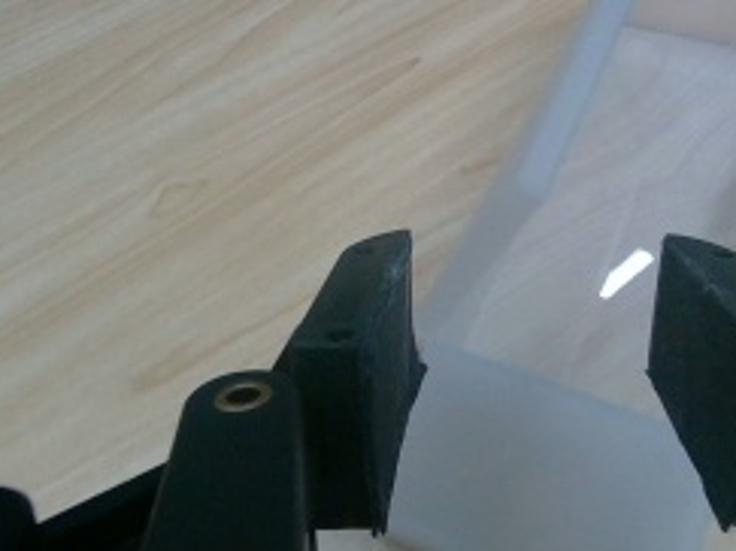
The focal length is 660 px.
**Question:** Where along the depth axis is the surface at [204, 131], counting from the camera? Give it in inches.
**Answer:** Maybe 9.8 inches.

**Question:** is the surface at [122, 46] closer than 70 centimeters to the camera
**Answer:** Yes

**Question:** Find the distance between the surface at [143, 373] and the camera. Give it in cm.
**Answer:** About 19.6 centimeters.

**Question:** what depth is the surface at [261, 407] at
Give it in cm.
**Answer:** Depth: 7.3 centimeters.

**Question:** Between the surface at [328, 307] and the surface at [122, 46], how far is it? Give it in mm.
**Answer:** Best guess: 242 millimeters.

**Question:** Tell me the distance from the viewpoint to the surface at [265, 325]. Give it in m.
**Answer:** It's about 0.198 meters away.

